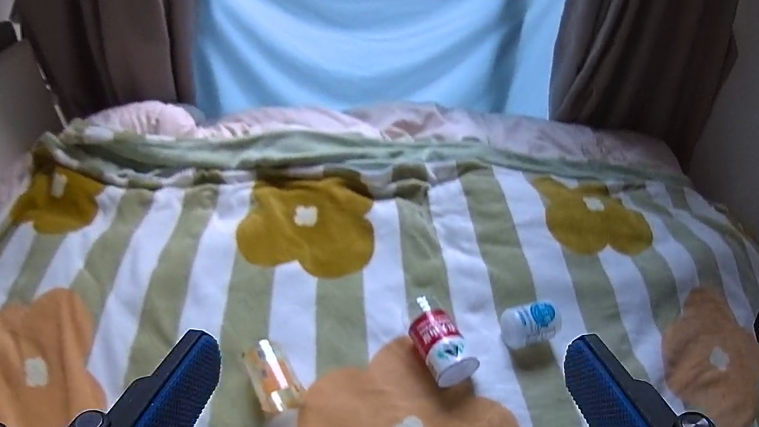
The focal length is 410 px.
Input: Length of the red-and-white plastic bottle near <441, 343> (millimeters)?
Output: roughly 109 mm
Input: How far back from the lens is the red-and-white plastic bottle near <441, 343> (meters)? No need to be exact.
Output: roughly 0.51 m
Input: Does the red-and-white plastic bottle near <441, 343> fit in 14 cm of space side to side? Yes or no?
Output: yes
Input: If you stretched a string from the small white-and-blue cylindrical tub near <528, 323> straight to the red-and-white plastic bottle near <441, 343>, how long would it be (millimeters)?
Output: roughly 132 mm
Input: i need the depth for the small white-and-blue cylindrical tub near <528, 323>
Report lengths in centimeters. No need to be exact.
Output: roughly 54 cm
